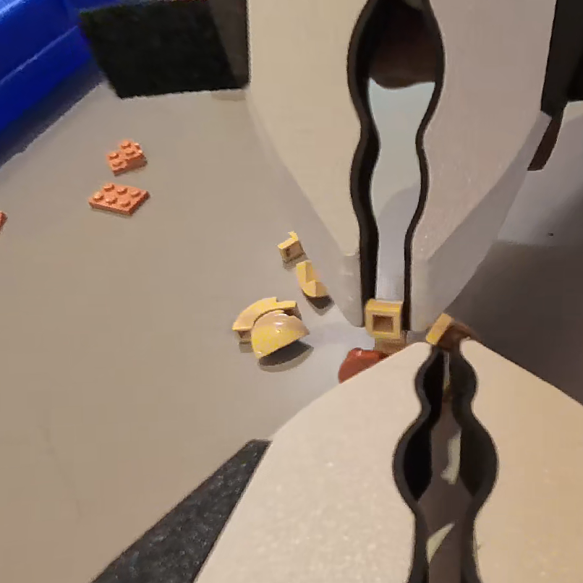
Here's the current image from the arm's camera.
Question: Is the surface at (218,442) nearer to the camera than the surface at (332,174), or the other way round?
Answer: surface at (332,174)

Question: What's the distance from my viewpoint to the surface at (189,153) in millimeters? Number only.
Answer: 351

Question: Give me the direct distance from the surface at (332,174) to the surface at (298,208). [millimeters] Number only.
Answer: 12

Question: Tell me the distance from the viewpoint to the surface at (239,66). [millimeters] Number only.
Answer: 138

